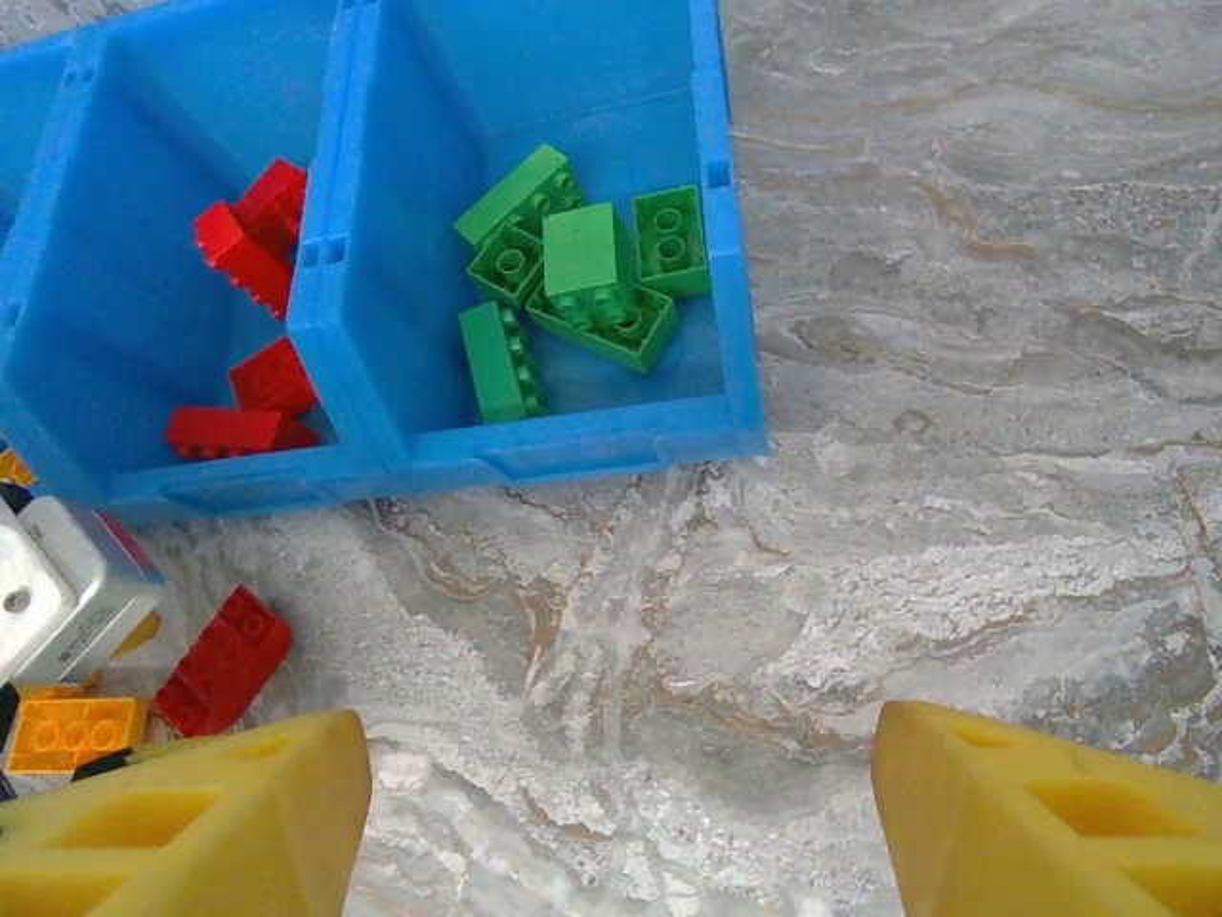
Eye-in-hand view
> Would shoving the red block @ (222, 673) leftward bring it closer to the middle of the picture?
No
> If we cropped this photo down to only its left half, would the red block @ (222, 673) still be in it?
Yes
